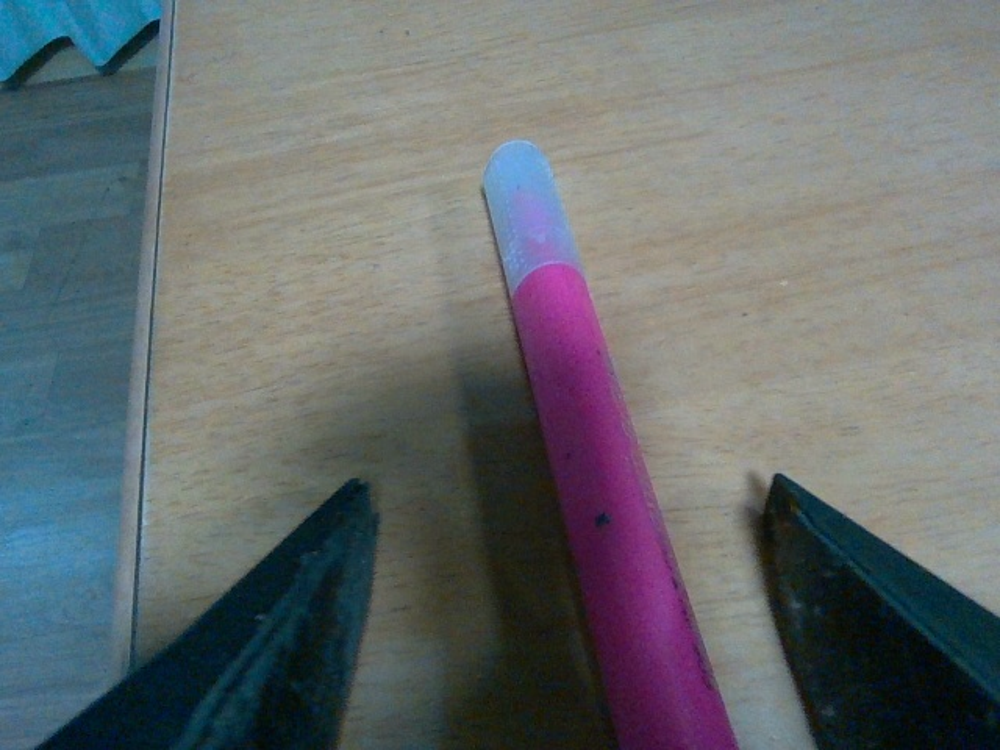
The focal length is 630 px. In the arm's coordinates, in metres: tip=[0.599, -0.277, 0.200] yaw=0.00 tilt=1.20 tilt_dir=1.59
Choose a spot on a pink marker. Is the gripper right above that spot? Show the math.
Pink marker: at (664, 702)
Where the gripper would land: (562, 496)
Error right in the image ≈ 0.012 m
Error up in the image ≈ -0.032 m
Image right, in the arm's axes = (cos(yaw), sin(yaw)) = (cos(0.00), sin(0.00)) = (1.000, 0.000)
Image up, in the arm's axes = (-sin(yaw), cos(yaw)) = (0.000, 1.000)
Move = error right * image right + error up * image up = 0.012 * (1.000, 0.000) + (-0.032) * (0.000, 1.000) = (0.012, -0.032) m
Goal = tip + move = (0.599, -0.277) + (0.012, -0.032) = (0.611, -0.309) m
Length of the move = sqrt(0.012^2 + (-0.032)^2) = 0.034 m
Lined up (within 0.02 m)? 0.034 >= 0.02, so no
